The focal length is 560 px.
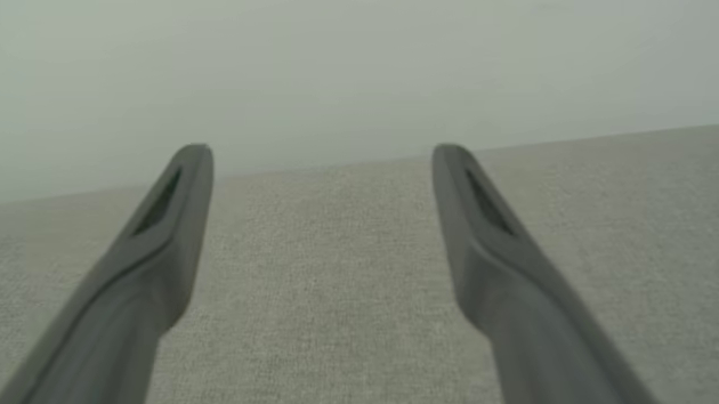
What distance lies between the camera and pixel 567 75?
63.5 centimetres

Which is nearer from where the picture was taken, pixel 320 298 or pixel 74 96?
pixel 320 298

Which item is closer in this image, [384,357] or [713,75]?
[384,357]

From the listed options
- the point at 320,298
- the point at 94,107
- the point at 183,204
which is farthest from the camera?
the point at 94,107

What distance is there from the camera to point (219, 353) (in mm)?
312

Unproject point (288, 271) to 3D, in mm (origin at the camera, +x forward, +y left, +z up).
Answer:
(364, 46, -43)

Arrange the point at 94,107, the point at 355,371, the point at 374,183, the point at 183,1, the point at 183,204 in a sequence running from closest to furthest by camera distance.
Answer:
1. the point at 183,204
2. the point at 355,371
3. the point at 374,183
4. the point at 183,1
5. the point at 94,107

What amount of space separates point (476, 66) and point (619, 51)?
6.06 inches

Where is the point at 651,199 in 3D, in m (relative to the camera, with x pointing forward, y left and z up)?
(0.388, -0.195, 0.003)

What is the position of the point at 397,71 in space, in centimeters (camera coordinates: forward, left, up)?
(64.2, -4.5, 15.4)

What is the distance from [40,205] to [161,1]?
26.5cm

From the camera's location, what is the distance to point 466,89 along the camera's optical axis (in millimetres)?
650

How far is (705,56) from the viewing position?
61.6 centimetres

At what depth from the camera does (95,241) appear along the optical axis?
42.8 centimetres

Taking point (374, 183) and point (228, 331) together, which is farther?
point (374, 183)

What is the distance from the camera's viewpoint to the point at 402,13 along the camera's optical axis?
0.606m

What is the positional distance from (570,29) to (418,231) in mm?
360

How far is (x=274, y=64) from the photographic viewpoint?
0.644m

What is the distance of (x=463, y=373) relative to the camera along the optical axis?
0.932ft

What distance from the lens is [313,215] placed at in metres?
0.423

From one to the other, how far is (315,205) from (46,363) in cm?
37.0

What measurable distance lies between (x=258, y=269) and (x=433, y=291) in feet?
0.377

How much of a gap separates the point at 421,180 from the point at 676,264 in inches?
7.30
